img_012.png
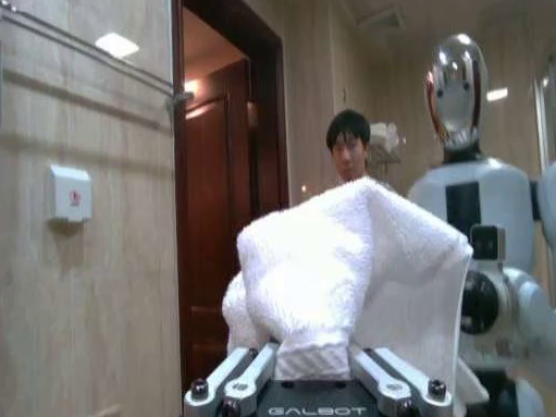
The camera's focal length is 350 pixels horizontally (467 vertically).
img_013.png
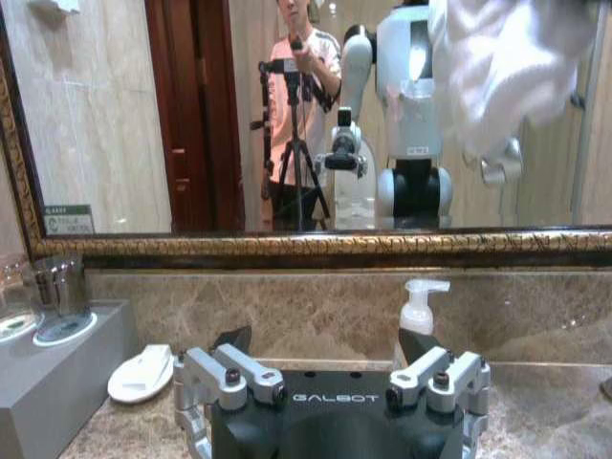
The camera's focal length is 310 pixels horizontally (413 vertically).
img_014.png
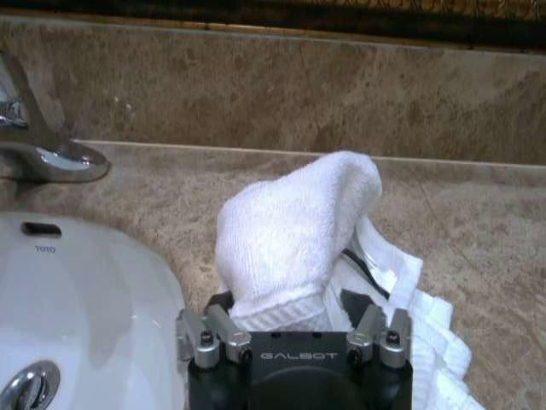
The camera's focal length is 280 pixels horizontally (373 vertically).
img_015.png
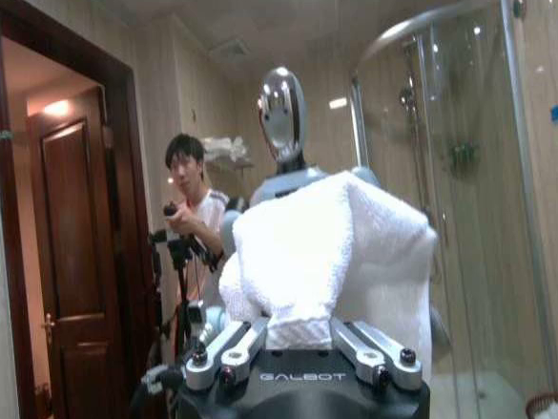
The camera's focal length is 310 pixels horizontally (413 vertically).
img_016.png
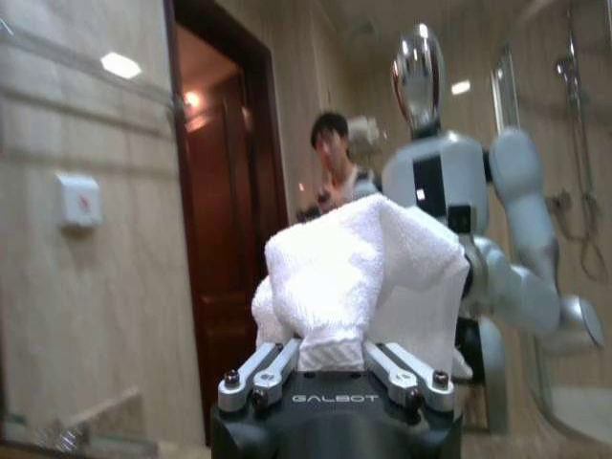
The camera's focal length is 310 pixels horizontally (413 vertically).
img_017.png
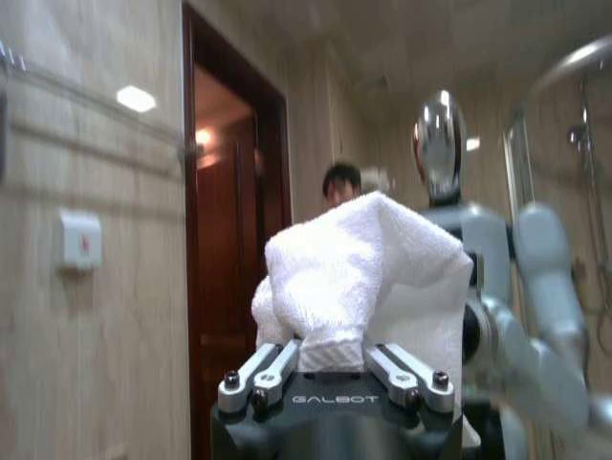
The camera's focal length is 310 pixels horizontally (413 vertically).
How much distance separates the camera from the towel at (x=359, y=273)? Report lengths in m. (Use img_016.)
0.169
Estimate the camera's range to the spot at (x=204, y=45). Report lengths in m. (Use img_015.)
2.198
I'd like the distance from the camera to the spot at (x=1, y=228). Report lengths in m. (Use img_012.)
0.779
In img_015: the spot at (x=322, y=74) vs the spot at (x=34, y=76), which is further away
spot at (x=322, y=74)
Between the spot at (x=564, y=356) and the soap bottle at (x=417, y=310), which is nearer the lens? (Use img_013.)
soap bottle at (x=417, y=310)
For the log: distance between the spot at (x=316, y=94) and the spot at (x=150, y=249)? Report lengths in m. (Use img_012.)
1.132
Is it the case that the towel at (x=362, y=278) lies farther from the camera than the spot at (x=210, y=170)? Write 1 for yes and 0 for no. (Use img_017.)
0
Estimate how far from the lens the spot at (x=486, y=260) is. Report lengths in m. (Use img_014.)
0.250
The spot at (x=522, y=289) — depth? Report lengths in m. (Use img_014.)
0.229
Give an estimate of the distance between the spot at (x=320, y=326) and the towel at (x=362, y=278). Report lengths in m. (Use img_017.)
0.032
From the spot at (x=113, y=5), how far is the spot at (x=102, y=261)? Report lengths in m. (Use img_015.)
1.110
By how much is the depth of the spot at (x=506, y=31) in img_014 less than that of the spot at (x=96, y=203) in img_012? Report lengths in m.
0.667
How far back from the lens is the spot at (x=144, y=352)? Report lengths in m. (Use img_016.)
0.968
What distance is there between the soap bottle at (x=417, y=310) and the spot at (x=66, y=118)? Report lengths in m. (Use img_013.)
0.807
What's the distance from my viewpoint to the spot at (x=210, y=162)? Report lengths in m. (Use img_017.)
1.992
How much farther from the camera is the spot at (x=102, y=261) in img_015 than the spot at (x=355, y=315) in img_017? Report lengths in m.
1.670
